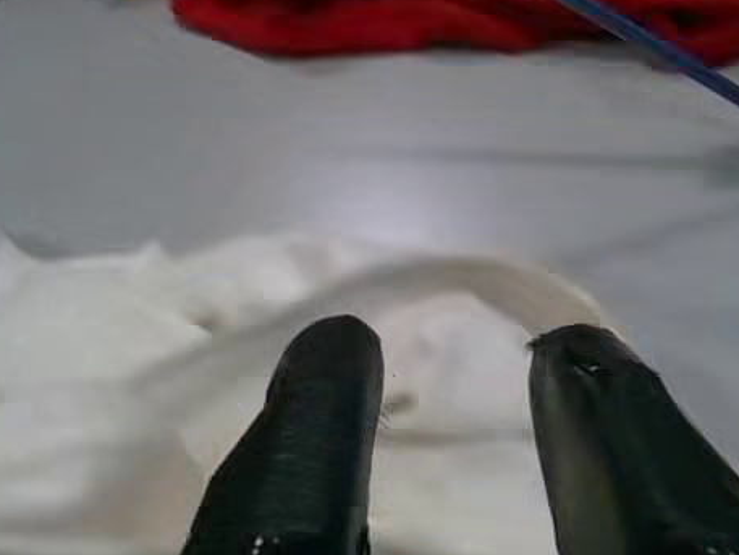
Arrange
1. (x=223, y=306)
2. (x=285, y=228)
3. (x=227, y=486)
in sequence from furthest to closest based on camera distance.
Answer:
(x=285, y=228) → (x=223, y=306) → (x=227, y=486)

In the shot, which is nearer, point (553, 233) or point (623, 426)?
point (623, 426)

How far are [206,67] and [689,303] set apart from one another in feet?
1.221

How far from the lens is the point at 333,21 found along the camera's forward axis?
1.500 feet

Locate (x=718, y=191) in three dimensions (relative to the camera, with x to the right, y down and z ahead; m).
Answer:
(0.161, -0.040, 0.298)

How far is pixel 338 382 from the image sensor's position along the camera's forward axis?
0.076 m

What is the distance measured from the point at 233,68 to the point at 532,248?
0.282 meters

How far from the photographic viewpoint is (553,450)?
8.3 cm

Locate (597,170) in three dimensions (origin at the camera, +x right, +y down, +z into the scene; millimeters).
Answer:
(113, -52, 323)

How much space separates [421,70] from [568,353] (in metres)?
0.362

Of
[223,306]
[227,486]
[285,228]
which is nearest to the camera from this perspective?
[227,486]

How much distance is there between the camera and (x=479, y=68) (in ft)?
1.325

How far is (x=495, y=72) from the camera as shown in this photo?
0.398m

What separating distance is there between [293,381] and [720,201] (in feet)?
0.919

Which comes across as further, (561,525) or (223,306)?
(223,306)

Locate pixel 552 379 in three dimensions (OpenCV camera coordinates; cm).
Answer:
(2.4, 1.3, 8.4)

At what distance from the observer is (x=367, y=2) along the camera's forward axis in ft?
1.480

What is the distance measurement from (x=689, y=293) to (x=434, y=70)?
0.727 feet

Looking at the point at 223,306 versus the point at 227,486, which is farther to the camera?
the point at 223,306

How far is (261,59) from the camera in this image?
0.477 meters

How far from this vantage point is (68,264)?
1.117ft

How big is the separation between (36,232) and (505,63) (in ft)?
0.959

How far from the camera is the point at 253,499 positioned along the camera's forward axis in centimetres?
5.9
